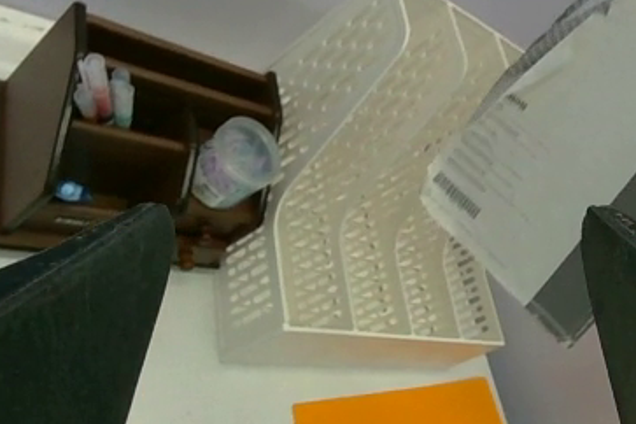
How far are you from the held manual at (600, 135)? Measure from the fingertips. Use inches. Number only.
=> 14.9
